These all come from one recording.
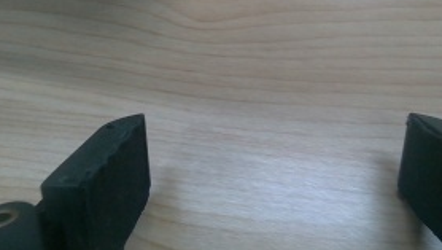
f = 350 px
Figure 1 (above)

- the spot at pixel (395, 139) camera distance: 11 cm
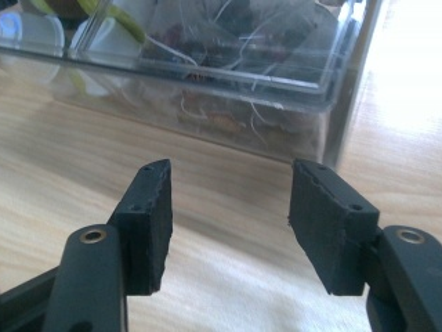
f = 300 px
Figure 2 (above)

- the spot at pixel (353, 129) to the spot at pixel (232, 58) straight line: 10 cm
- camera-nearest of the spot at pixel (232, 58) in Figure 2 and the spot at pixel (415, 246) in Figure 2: the spot at pixel (415, 246) in Figure 2
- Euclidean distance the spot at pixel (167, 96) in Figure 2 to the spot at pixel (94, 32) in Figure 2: 7 cm
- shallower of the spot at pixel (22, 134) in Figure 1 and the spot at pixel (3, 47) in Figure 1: the spot at pixel (22, 134) in Figure 1
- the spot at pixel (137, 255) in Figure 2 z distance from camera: 7 cm
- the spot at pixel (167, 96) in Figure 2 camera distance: 16 cm
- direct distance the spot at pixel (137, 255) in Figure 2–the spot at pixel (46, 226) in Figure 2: 14 cm
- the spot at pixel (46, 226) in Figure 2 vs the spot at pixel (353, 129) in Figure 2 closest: the spot at pixel (46, 226) in Figure 2
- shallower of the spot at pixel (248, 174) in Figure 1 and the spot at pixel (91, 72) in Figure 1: the spot at pixel (248, 174) in Figure 1
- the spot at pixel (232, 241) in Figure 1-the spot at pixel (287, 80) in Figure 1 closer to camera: the spot at pixel (232, 241) in Figure 1
